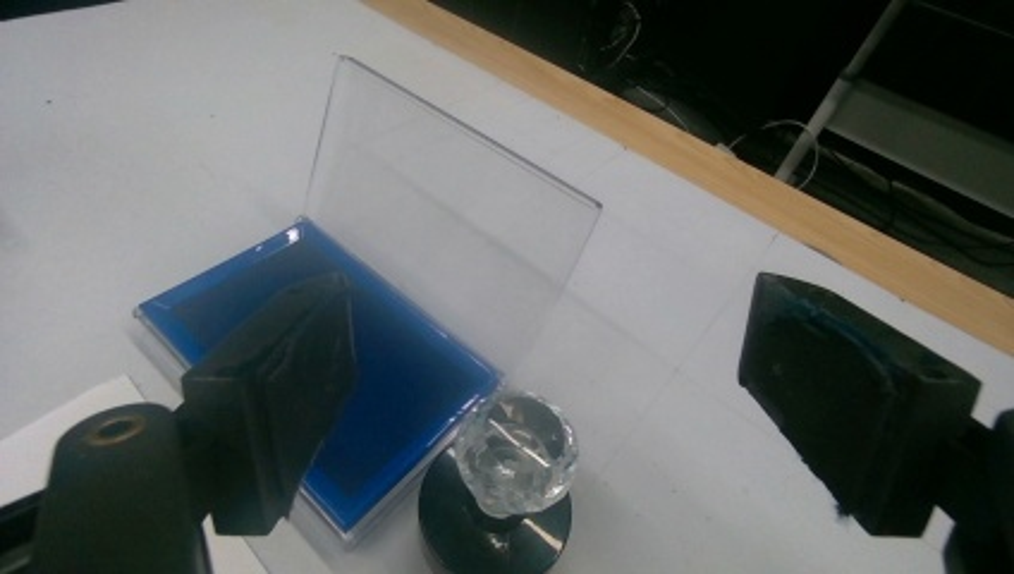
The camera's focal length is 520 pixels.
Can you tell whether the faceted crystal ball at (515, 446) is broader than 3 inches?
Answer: No
